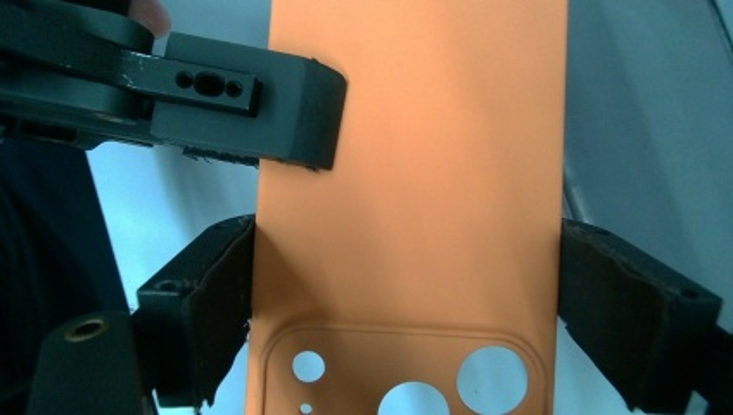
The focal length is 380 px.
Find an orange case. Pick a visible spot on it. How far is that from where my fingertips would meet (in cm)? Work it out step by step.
Where the fingertips would meet: pixel (395, 236), depth ≈ 11.2 cm
Orange case: pixel (408, 244), depth ≈ 8.1 cm
Forward = object depth - fingertip depth = 8.1 - 11.2 = -3.1 cm
Right of the fingertips ≈ 0.0 cm
Down from the fingertips ≈ 0.0 cm
Straight-line distance = sqrt(forward^2 + right^2 + down^2) = sqrt((-3.1)^2 + 0.0^2 + 0.0^2) = 3.1 cm
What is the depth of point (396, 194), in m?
0.08
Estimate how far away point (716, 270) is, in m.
0.16
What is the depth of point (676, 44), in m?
0.16
